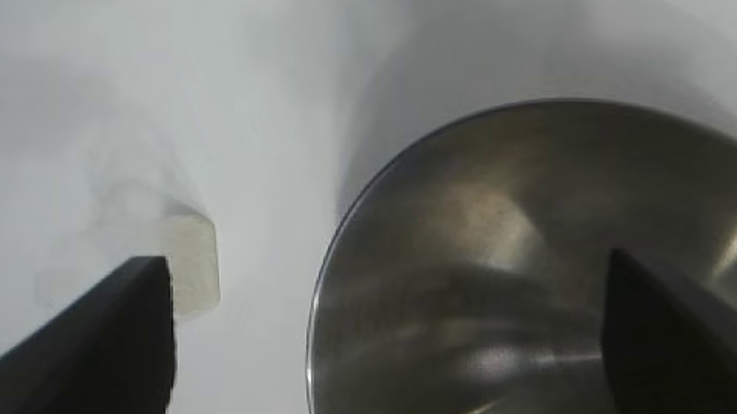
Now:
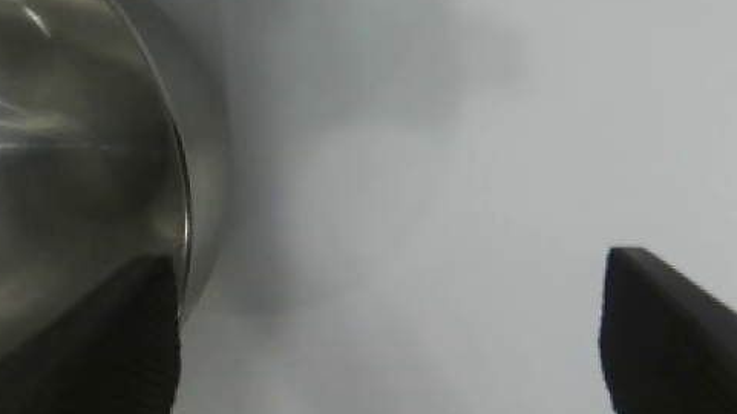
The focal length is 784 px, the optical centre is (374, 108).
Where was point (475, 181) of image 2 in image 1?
out of view
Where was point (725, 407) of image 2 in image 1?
on the gripper
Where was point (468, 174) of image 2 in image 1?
out of view
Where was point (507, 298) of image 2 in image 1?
out of view
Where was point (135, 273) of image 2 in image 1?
on the gripper
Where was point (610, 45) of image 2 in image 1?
out of view
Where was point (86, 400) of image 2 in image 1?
on the gripper
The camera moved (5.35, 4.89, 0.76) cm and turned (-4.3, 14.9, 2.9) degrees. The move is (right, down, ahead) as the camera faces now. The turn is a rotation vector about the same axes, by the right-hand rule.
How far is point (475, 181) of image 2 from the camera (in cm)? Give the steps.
In image 1: out of view, so can't triangulate
Depth by eye ≈ 30.4 cm
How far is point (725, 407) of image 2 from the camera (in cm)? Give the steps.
In image 1: it moves with the camera, so can't triangulate
Depth by eye ≈ 8.4 cm
